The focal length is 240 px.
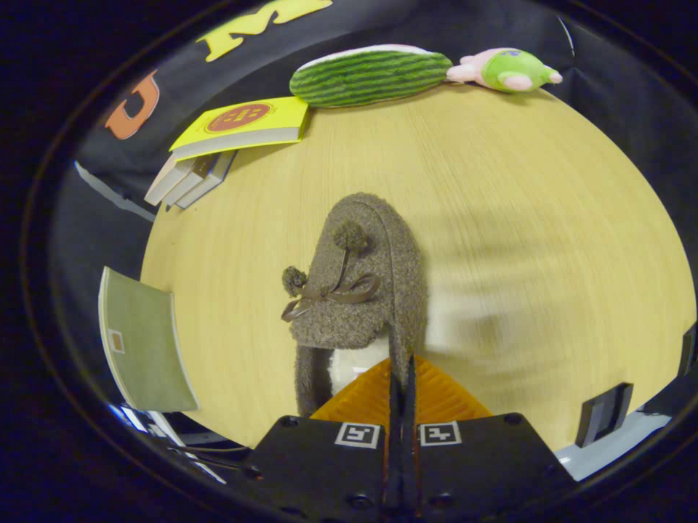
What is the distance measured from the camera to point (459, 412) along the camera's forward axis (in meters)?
0.073

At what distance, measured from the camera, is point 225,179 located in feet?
1.494

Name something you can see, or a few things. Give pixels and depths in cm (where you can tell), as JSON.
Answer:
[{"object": "pink-and-green plush toy", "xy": [509, 70]}, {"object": "wooden tabletop", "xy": [509, 217], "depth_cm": 18.8}, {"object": "green booklet", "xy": [141, 341]}, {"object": "fuzzy brown slipper", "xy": [362, 291]}, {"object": "striped green watermelon-slice plush", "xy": [369, 75]}]

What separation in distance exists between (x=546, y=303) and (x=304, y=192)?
0.322m

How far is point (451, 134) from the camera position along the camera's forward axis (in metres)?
0.253

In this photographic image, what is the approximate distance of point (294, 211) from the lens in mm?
311

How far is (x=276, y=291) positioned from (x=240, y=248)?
11.9 centimetres

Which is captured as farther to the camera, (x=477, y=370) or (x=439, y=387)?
(x=477, y=370)

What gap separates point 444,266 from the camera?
202 millimetres

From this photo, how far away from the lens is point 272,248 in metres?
0.303

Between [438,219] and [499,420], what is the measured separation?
206mm

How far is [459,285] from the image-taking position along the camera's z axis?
0.191 m

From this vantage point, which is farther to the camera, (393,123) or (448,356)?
(393,123)

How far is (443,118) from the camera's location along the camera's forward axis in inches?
10.60

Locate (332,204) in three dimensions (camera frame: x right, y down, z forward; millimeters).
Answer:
(-22, -79, 284)

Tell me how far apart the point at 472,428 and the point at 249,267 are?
320mm

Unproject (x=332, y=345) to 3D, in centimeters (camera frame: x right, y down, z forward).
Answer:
(-1.2, 5.9, 14.1)

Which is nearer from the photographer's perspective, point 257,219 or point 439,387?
point 439,387
